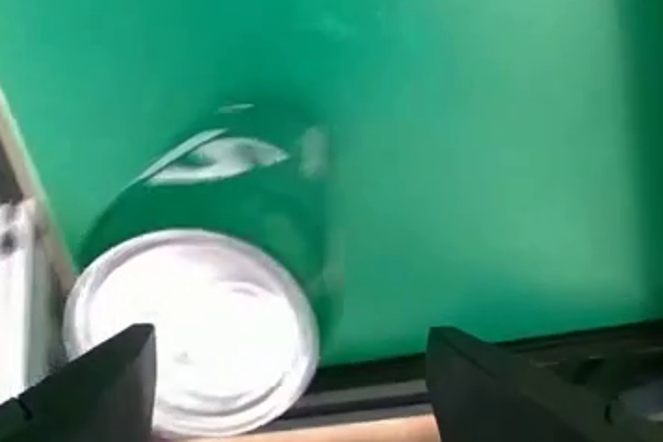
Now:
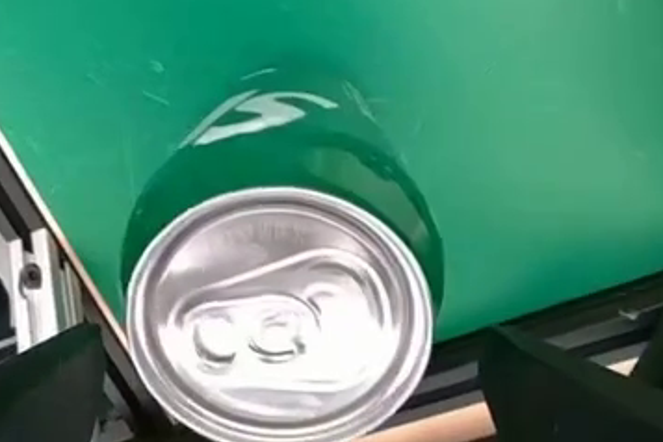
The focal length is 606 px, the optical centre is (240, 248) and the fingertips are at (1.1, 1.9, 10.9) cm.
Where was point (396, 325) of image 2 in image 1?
[286, 350]
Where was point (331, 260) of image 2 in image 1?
[247, 291]
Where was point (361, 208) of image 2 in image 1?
[276, 261]
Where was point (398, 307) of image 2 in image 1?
[294, 335]
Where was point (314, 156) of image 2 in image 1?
[246, 209]
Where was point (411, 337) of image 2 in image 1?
[298, 359]
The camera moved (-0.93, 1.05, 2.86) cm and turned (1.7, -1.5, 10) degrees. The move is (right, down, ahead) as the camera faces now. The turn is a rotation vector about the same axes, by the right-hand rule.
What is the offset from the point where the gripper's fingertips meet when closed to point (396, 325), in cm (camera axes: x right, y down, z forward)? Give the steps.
In image 1: (286, 350)
Lens distortion: small
Without the rotation = (286, 350) rotated by (-1.7, 1.5, -10) degrees = (321, 358)
Disparity in x = 321 - 396 = -75 px
Pixels from centre = 321 - 240 = 81 px
Depth = (focal length * move right - pixels from centre * move ahead) / disparity = (606 * (-0.93) - 81 * 2.86) / (-75) = (-563.58 - 231.66) / (-75) = -795.24 / (-75) = 10.6 cm
Right of the camera = (x - centre x) * depth / focal length = (396 - 240) * 10.6 / 606 = 2.7 cm
Down from the camera = (y - centre y) * depth / focal length = (325 - 248) * 10.6 / 606 = 1.3 cm
Offset = (right, down, depth) - fingertips = (2.7, 1.3, 10.6) - (1.1, 1.9, 10.9) = (1.6, -0.6, -0.3) cm
Would the fingertips close on that exact spot? yes
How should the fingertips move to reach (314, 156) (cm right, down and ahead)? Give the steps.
In image 1: (246, 209)
Lens distortion: small
Without the rotation = (246, 209) rotated by (-1.7, 1.5, -10) degrees = (256, 225)
Disparity in y = 225 - 156 = 69 px
Pixels from centre = 225 - 248 = -23 px
Depth = (focal length * move down - pixels from centre * move ahead) / disparity = (606 * 1.05 - (-23) * 2.86) / 69 = (636.3 - (-65.78)) / 69 = 702.08 / 69 = 10.2 cm
Right of the camera = (x - centre x) * depth / focal length = (314 - 240) * 10.2 / 606 = 1.2 cm
Down from the camera = (y - centre y) * depth / focal length = (156 - 248) * 10.2 / 606 = -1.5 cm
Offset = (right, down, depth) - fingertips = (1.2, -1.5, 10.2) - (1.1, 1.9, 10.9) = (0.1, -3.4, -0.7) cm
Would the fingertips close on that exact spot? no
